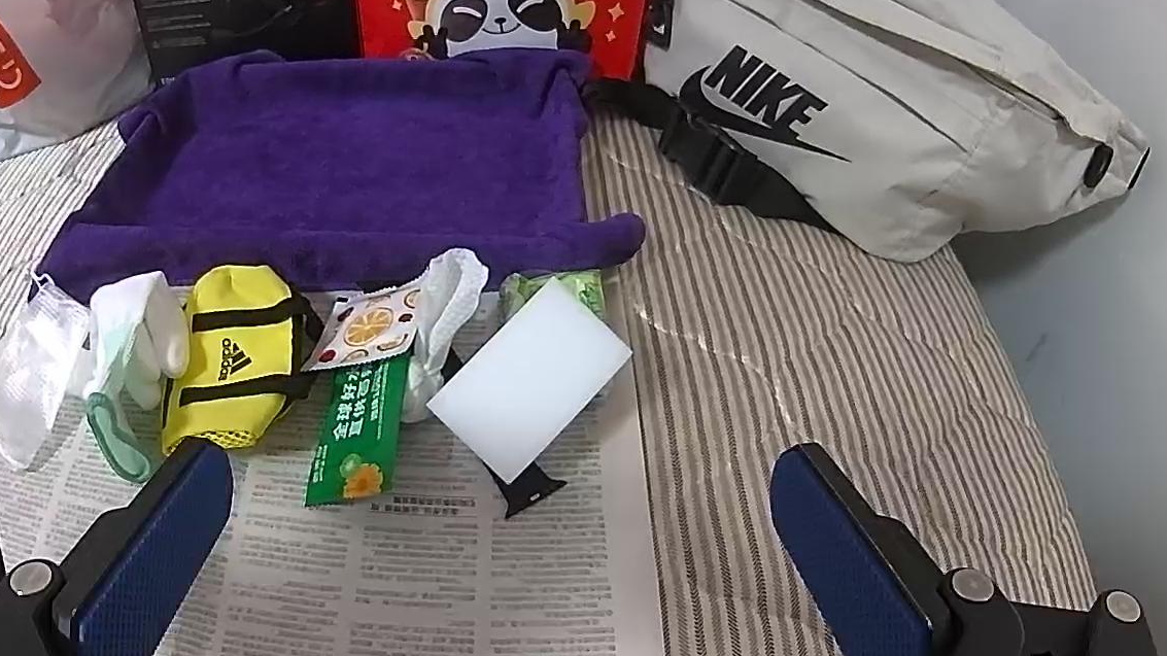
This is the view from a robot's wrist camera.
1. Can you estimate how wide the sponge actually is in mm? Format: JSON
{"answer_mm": 51}
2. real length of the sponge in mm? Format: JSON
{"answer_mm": 81}
